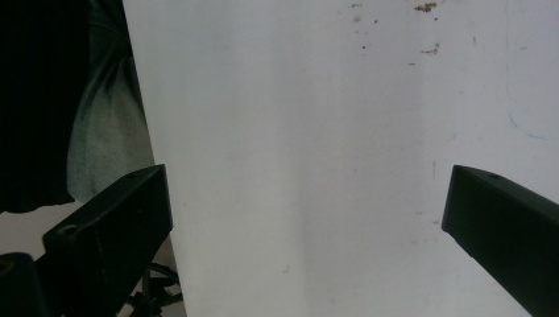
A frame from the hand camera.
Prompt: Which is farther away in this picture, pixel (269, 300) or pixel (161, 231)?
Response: Pixel (269, 300)

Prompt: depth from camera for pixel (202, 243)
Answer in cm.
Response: 25.9 cm

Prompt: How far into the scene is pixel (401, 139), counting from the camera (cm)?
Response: 23.9 cm

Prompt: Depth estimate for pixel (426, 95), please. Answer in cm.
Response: 23.3 cm

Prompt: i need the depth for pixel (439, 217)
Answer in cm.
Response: 24.9 cm

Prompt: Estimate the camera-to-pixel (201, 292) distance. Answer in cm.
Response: 26.7 cm

